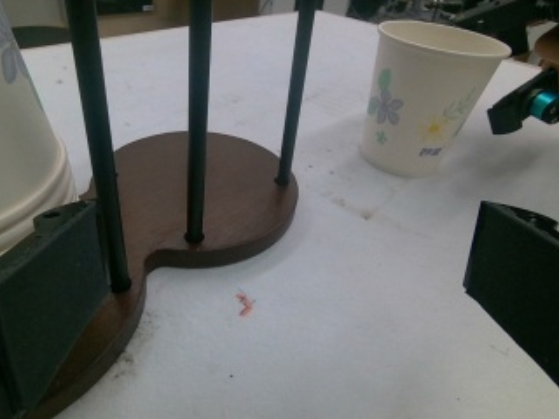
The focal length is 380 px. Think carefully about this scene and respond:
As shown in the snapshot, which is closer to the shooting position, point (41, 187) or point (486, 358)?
point (41, 187)

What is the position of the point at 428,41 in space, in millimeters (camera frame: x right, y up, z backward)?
(97, 110, -254)

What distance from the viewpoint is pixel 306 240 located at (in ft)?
0.622

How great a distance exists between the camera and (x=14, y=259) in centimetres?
5.7

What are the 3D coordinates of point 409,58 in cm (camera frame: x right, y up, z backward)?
(6.9, 8.1, -20.8)

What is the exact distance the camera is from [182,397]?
120mm

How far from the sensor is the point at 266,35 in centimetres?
50.0

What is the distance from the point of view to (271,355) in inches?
5.40

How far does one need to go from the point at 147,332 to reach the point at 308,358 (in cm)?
6.0

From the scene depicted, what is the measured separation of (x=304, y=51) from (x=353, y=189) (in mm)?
97

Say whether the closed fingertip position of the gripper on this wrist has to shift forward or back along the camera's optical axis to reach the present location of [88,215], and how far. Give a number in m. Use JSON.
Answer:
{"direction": "back", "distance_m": 0.036}

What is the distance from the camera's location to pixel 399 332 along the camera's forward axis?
154 millimetres

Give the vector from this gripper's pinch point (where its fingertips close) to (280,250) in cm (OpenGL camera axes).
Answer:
(-0.1, -1.2, -6.7)

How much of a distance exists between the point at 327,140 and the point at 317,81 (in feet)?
0.416

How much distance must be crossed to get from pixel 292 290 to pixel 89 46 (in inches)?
4.60

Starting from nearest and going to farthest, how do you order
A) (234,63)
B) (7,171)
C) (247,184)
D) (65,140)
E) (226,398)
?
(7,171)
(226,398)
(247,184)
(65,140)
(234,63)

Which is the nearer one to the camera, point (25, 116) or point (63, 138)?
point (25, 116)

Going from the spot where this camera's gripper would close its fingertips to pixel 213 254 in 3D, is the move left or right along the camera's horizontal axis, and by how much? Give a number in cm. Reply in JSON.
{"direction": "left", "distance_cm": 3.0}

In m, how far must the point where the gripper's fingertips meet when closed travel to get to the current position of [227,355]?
0.053

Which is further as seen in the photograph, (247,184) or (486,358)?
(247,184)

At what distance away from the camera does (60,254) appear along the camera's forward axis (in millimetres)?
66

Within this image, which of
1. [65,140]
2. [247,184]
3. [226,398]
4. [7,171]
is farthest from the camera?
[65,140]

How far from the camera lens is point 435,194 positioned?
24.0 centimetres

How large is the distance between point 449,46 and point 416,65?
6.1 cm

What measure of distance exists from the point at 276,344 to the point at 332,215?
8.8 cm

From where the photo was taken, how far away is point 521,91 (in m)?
0.230

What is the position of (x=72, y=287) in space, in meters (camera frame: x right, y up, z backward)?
(-0.040, -0.015, -0.070)
